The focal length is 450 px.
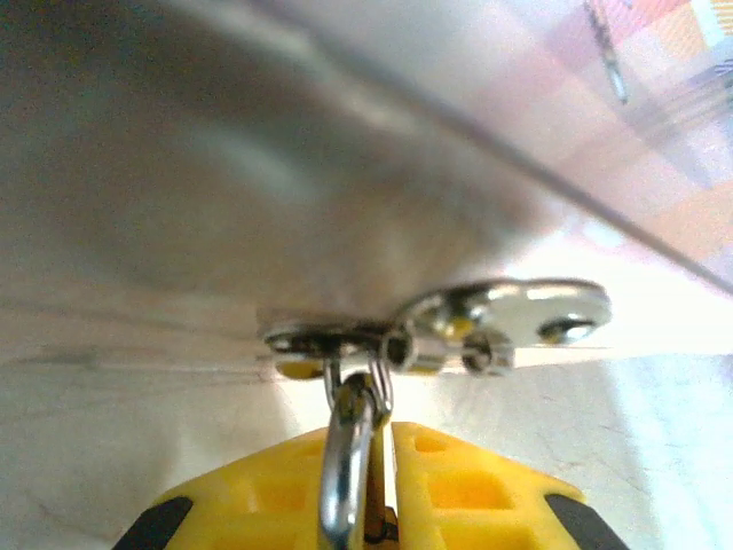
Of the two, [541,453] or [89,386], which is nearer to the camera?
[89,386]

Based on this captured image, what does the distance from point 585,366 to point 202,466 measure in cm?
19.2

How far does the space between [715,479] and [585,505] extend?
0.35 metres

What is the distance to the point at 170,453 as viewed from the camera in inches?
3.36

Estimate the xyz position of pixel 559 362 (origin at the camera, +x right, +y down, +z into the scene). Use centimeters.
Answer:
(8.9, 3.8, 20.0)

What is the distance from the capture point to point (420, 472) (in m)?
0.07

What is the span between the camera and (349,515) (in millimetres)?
59

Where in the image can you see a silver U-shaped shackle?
(347, 458)

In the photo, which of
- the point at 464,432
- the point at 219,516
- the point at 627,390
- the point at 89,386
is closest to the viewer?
the point at 219,516

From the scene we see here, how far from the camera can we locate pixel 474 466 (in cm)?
7.0

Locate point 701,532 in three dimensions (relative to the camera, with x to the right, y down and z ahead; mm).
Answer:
(201, 150, 263)

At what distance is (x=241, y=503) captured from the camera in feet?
0.21

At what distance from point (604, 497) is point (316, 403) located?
0.16 meters

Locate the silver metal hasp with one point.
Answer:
[515, 312]

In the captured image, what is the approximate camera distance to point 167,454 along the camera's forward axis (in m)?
0.09

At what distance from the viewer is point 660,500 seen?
236 millimetres

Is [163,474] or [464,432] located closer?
[163,474]

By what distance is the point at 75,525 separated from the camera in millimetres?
73

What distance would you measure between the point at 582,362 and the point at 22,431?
8.59 inches
